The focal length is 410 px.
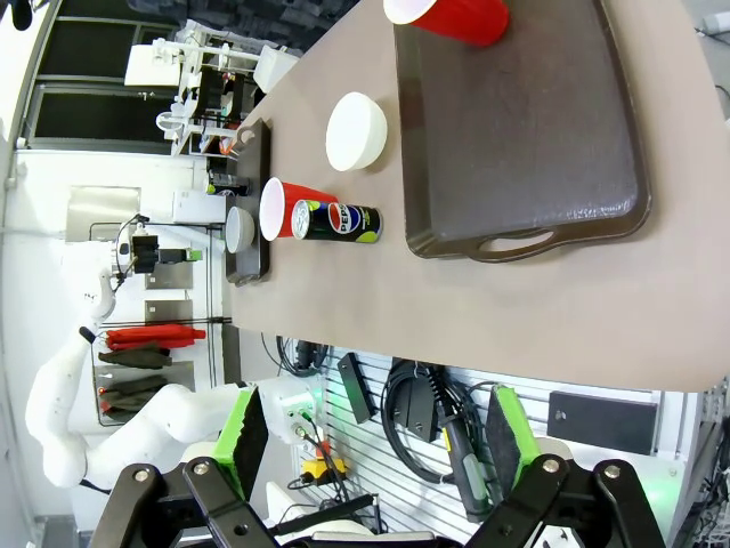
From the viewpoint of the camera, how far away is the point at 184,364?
150.61 inches

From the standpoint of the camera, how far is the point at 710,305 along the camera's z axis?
0.236 meters

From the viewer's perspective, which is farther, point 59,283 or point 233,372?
point 233,372

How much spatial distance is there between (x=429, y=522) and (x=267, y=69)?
2.763 m

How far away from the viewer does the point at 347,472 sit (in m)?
0.932

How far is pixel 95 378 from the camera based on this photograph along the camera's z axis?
3.273 meters

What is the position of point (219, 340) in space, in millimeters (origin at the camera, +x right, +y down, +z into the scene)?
(-1539, 590, 4009)

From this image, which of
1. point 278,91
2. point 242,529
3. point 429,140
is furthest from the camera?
point 278,91

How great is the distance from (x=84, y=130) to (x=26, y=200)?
2.699 ft

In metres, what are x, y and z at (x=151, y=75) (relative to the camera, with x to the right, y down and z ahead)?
(-1.588, -1.495, 2.446)

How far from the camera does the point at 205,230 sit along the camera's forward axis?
3845mm

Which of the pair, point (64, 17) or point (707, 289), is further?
point (64, 17)

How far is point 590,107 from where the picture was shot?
0.309 m

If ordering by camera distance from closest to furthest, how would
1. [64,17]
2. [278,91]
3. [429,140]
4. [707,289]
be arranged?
[707,289]
[429,140]
[278,91]
[64,17]

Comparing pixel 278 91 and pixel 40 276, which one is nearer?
pixel 278 91

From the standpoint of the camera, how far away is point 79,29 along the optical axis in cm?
258.7

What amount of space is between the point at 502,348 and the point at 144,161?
3.839 metres

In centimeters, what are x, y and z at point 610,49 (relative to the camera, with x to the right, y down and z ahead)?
(21.0, -20.3, 27.8)

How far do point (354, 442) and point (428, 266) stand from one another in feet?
1.866

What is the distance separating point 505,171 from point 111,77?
12.768 ft

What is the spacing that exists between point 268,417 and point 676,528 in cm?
91.0

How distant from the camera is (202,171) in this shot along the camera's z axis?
364.4cm

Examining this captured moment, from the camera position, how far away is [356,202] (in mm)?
621
